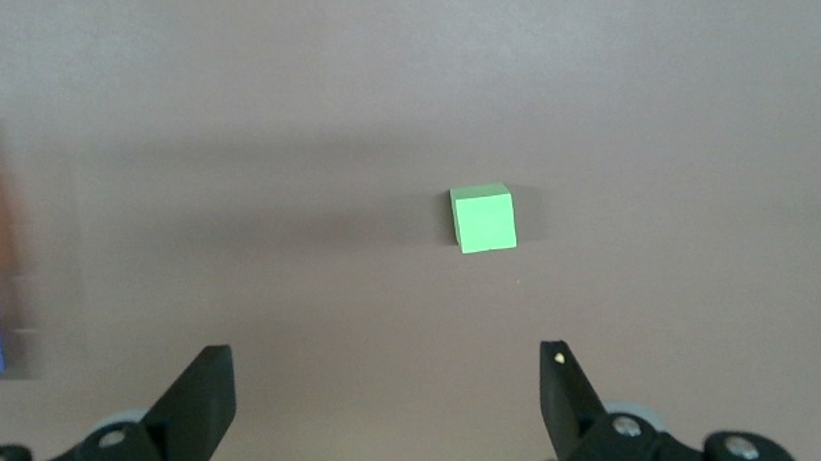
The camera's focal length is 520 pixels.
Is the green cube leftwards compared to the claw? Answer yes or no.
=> no
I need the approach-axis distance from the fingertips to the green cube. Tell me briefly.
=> I'd say 38.2 cm.
